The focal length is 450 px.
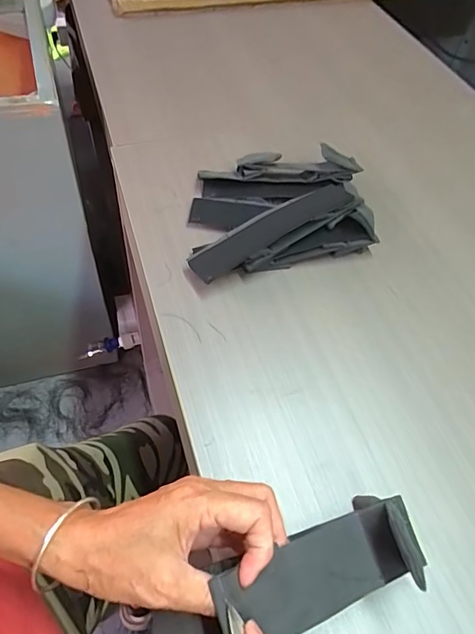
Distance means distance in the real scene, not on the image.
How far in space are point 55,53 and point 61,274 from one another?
1713 mm

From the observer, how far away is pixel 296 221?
467 millimetres

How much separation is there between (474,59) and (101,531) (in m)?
2.083

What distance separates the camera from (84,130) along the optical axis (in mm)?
1578

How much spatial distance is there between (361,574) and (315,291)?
0.880 feet

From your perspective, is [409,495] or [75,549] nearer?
[75,549]

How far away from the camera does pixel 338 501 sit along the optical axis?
1.180 feet

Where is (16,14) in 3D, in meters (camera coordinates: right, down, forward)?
(-0.430, -0.586, 0.879)

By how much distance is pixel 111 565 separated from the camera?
0.790 feet

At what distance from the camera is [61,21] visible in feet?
6.383

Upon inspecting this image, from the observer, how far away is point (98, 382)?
3.964 ft

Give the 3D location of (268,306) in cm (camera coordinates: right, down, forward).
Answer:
(3.0, -1.0, 45.7)

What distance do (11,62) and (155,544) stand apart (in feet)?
3.403

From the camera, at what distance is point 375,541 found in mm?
306

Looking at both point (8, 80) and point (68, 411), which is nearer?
point (8, 80)

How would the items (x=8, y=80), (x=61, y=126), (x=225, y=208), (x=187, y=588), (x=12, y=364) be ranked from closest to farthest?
(x=187, y=588) → (x=225, y=208) → (x=61, y=126) → (x=8, y=80) → (x=12, y=364)

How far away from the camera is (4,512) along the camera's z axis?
259 millimetres

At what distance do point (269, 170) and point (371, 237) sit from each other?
15.0 centimetres

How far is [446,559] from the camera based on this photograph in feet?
1.141

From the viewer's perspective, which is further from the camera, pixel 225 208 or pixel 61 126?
pixel 61 126

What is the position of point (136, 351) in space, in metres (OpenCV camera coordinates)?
(-0.278, 0.094, 1.237)

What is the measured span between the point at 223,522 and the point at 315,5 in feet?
3.206

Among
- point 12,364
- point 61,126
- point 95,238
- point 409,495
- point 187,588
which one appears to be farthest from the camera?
point 95,238
